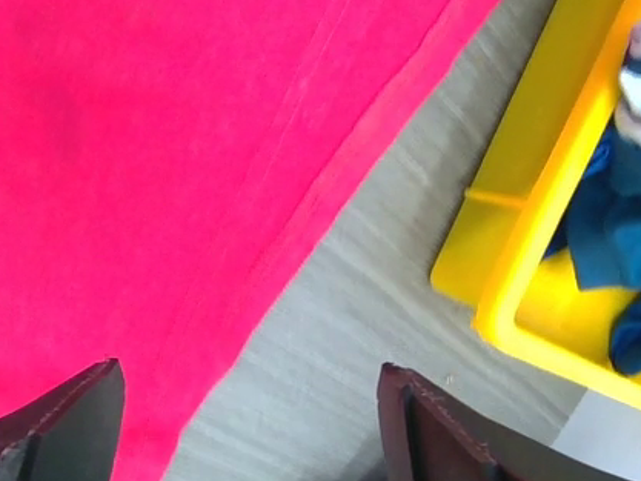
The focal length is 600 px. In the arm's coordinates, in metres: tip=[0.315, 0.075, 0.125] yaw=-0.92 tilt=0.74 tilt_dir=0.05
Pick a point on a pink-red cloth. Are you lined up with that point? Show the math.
Pink-red cloth: at (62, 154)
Going straight down, the gripper lands at: (132, 279)
Error right in the image ≈ -0.024 m
Error up in the image ≈ 0.049 m
Image right, in the arm's axes = (cos(yaw), sin(yaw)) = (cos(-0.92), sin(-0.92)) = (0.606, -0.796)
Image up, in the arm's axes = (-sin(yaw), cos(yaw)) = (0.796, 0.606)
Move = error right · image right + error up · image up = -0.024 · (0.606, -0.796) + 0.049 · (0.796, 0.606) = (0.024, 0.049) m
New position = tip + move = (0.315, 0.075) + (0.024, 0.049) = (0.339, 0.124) m
Distance to move = √(0.024² + 0.049²) = 0.055 m
Lined up (within 0.02 m)? 0.055 ≥ 0.02, so no
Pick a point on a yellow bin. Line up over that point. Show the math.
Yellow bin: at (546, 323)
Going straight down, the gripper lands at: (132, 279)
Error right in the image ≈ 0.257 m
Error up in the image ≈ -0.056 m
Image right, in the arm's axes = (cos(yaw), sin(yaw)) = (cos(-0.92), sin(-0.92)) = (0.606, -0.796)
Image up, in the arm's axes = (-sin(yaw), cos(yaw)) = (0.796, 0.606)
Move = error right · image right + error up · image up = 0.257 · (0.606, -0.796) + (-0.056) · (0.796, 0.606) = (0.111, -0.239) m
New position = tip + move = (0.315, 0.075) + (0.111, -0.239) = (0.426, -0.164) m
Distance to move = √(0.111² + (-0.239)²) = 0.264 m
Lined up to begin with (within 0.02 m)? 0.264 ≥ 0.02, so no
